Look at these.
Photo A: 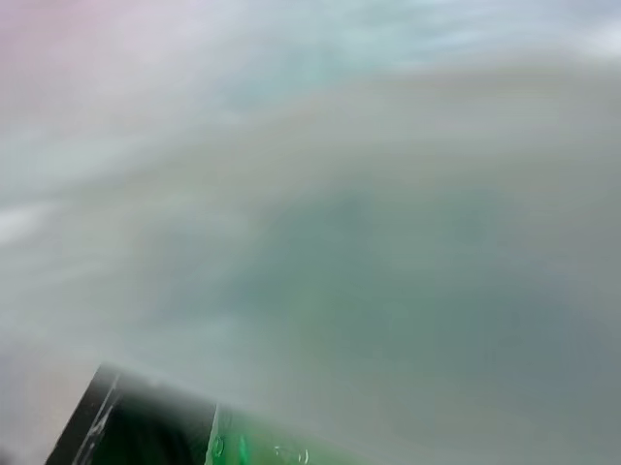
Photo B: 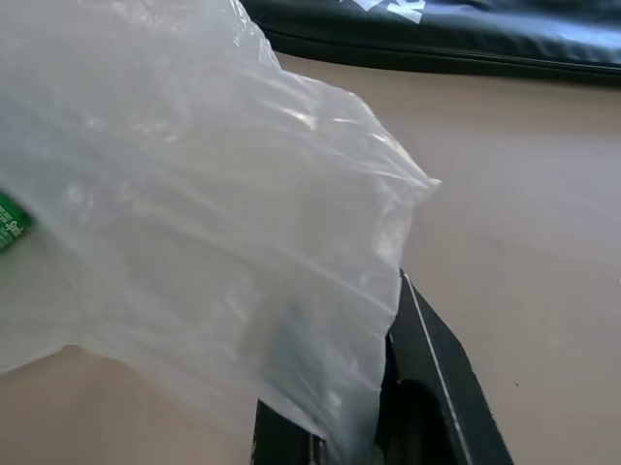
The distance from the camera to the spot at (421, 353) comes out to 0.06 meters.
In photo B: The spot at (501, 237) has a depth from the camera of 0.21 meters.
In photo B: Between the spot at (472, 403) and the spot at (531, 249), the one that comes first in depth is the spot at (472, 403).
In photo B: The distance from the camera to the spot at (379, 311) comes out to 0.07 meters.
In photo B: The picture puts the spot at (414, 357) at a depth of 0.06 meters.
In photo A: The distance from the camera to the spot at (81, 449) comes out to 0.07 meters.
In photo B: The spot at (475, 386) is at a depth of 0.06 meters.
